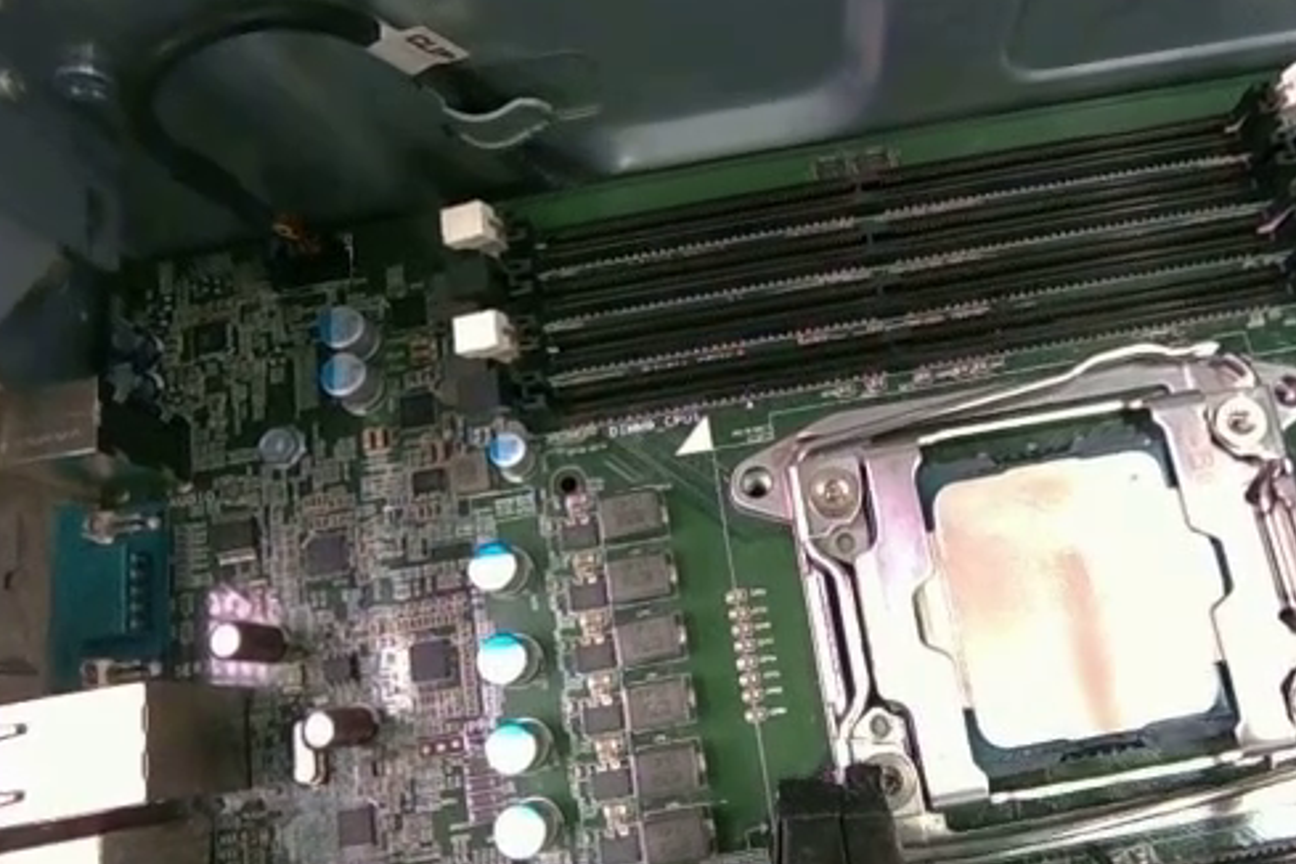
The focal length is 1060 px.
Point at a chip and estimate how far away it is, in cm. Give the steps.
Pixel: (626, 512)
Opposite edges: (601, 521), (663, 509)
Span in pixels = sqrt((663 - 601)^2 + (521 - 509)^2) = 63 px
True span ≈ 1.1 cm
Depth = focal length * true span / span in pixels = 1060 * 1.1 / 63 = 18.5 cm
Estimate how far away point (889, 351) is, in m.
0.186
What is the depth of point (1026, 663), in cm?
16.5
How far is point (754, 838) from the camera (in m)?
0.166
